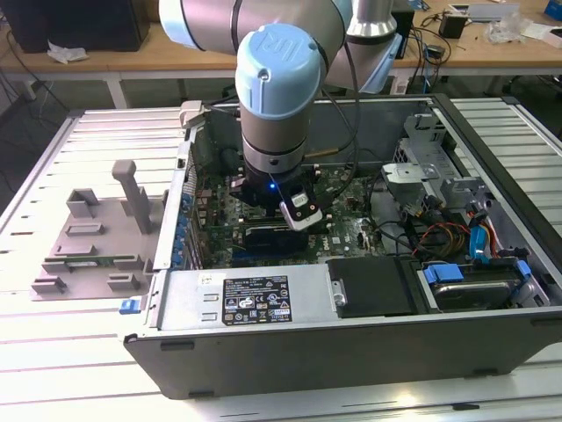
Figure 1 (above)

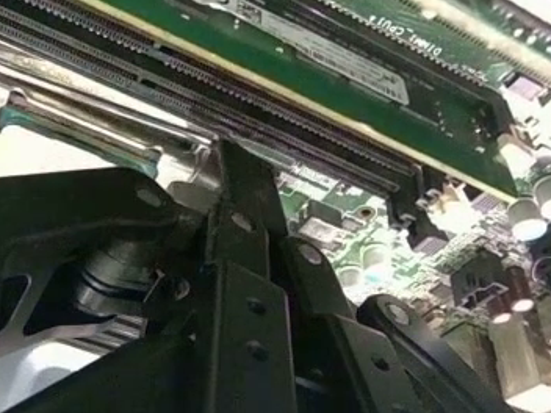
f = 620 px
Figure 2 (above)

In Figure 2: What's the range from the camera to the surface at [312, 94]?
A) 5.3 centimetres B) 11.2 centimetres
B) 11.2 centimetres

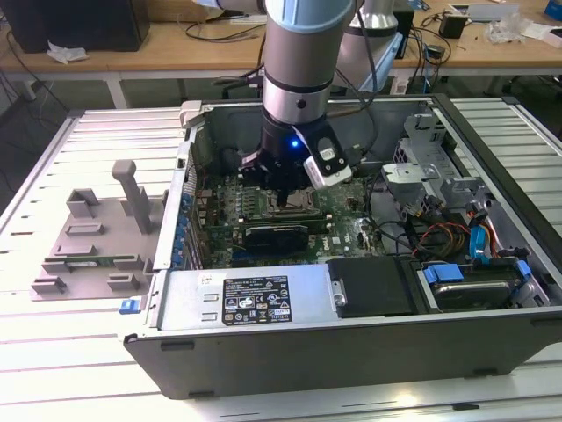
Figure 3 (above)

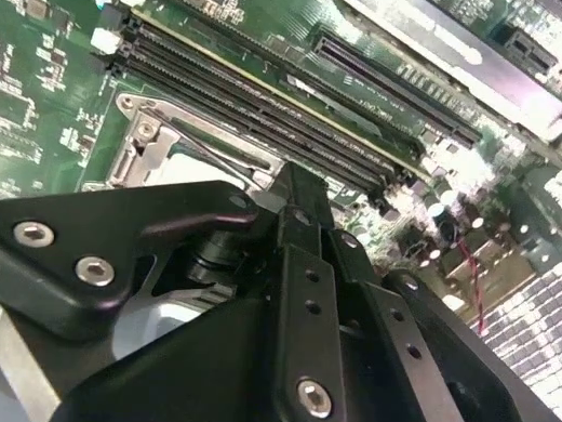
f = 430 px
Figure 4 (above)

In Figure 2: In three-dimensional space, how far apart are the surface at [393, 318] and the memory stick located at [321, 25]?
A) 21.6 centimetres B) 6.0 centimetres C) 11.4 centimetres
B) 6.0 centimetres

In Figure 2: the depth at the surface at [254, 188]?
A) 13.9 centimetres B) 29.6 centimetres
A) 13.9 centimetres

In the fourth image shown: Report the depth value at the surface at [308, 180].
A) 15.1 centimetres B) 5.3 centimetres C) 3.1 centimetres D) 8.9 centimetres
A) 15.1 centimetres

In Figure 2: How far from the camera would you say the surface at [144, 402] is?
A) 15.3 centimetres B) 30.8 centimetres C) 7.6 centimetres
C) 7.6 centimetres

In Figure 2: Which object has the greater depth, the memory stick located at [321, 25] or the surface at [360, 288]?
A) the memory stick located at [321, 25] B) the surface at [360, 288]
B) the surface at [360, 288]

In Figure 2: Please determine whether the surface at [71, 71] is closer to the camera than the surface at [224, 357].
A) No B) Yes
A) No

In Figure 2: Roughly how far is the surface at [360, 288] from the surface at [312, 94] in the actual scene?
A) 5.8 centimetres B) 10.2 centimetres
B) 10.2 centimetres

